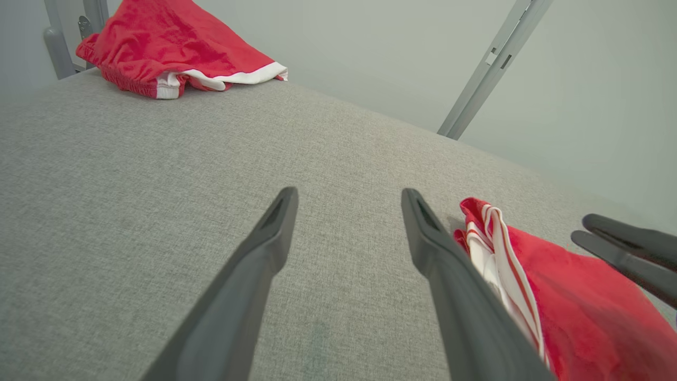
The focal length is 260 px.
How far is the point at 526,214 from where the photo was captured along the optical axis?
0.32 metres

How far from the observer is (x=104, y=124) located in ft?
0.74

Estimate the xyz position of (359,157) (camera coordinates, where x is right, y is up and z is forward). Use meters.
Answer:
(0.024, 0.029, 0.297)

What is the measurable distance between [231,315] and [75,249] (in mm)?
159

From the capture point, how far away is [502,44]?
0.61m

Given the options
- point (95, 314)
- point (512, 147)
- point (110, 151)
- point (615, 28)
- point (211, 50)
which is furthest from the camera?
point (512, 147)

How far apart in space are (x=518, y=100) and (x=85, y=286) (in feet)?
2.89

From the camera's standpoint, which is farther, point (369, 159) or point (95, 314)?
point (369, 159)

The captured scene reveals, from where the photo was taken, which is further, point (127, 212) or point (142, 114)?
point (142, 114)

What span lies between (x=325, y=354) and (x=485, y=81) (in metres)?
0.75

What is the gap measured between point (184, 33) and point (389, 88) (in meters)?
0.51

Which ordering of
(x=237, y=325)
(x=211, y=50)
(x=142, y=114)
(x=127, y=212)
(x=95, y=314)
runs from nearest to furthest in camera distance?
(x=237, y=325) → (x=95, y=314) → (x=127, y=212) → (x=142, y=114) → (x=211, y=50)

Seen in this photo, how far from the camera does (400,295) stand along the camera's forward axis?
0.19m

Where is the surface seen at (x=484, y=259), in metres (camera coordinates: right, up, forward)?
(0.117, -0.062, 0.206)

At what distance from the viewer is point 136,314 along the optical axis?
137mm

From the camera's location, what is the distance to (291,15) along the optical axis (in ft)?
2.05

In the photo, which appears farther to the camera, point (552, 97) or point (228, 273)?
point (552, 97)

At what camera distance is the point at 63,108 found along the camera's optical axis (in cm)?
22.9

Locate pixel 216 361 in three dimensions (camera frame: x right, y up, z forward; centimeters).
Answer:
(-2.6, -3.9, 5.4)

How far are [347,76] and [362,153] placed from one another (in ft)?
1.52

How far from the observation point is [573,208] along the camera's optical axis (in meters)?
0.38

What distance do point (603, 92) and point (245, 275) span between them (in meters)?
0.96

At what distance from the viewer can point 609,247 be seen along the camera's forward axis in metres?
0.15
